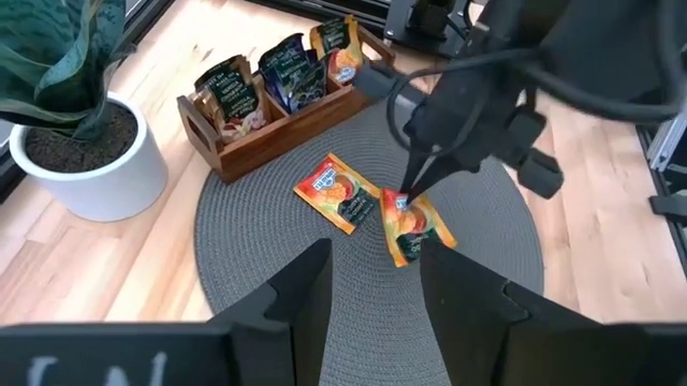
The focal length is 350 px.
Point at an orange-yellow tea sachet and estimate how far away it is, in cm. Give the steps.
Pixel: (339, 193)
Endpoints: (313, 172), (366, 214)
Size in pixels = √((366 − 313)² + (214 − 172)²) = 68 px
Physical size ≈ 7.4 cm
Distance from the camera = focal length × physical size / size in pixels = 350 × 7.4 / 68 = 38.1 cm
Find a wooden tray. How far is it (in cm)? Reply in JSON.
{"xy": [234, 159], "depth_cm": 33.5}
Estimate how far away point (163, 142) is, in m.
0.37
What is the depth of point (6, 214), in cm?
30.7
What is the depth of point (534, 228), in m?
0.40
